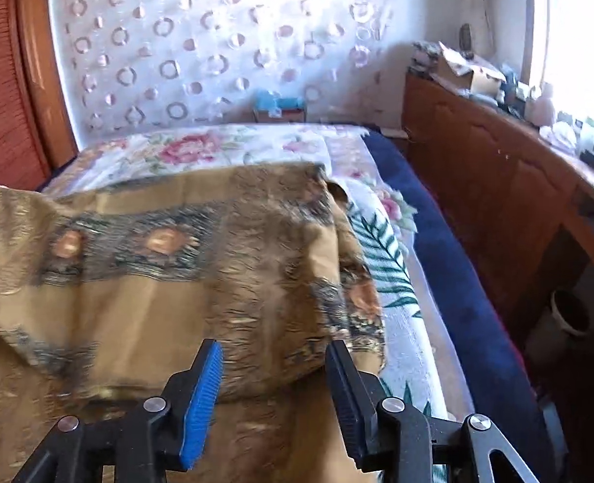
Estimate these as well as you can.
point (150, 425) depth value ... 0.058 metres
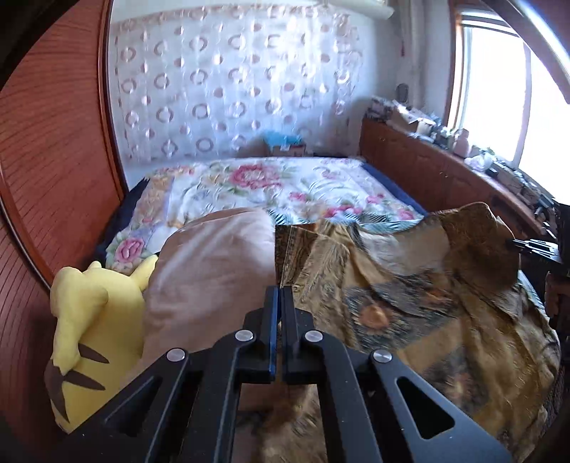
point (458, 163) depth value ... 1.020 metres
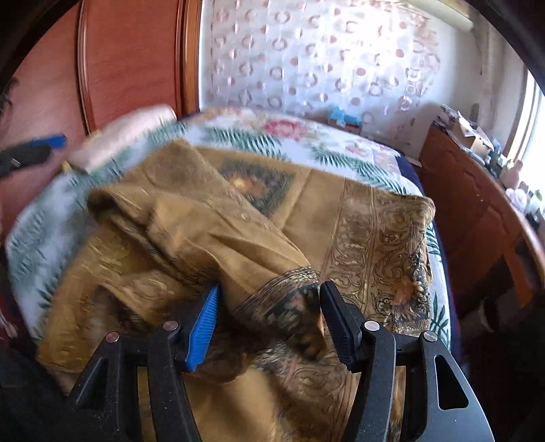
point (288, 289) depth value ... 0.101 metres
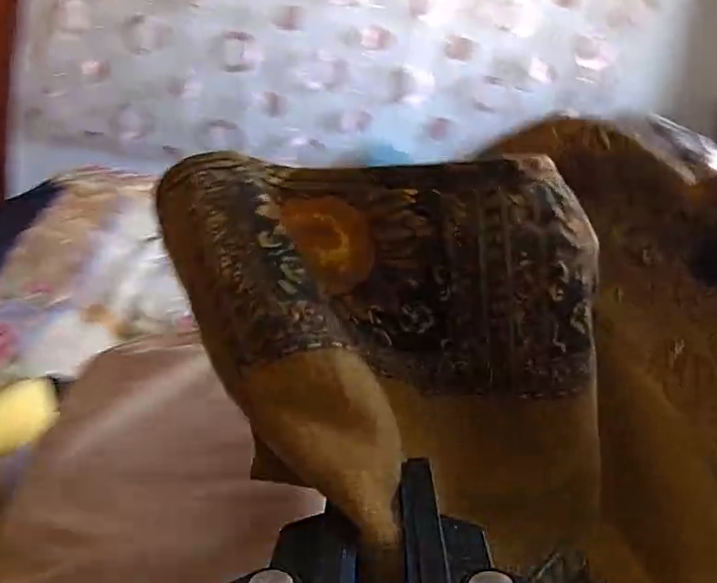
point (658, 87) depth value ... 1.959 metres
